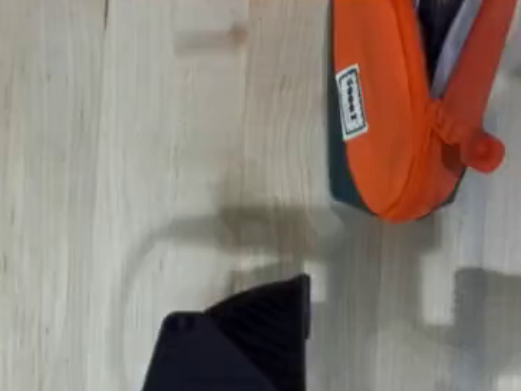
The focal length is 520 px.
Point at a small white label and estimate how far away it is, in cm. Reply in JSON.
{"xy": [349, 75], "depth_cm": 28.5}
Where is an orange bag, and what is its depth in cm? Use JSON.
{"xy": [412, 135], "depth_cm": 24.2}
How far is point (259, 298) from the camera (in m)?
0.174
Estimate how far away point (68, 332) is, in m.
0.331
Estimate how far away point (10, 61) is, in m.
0.333
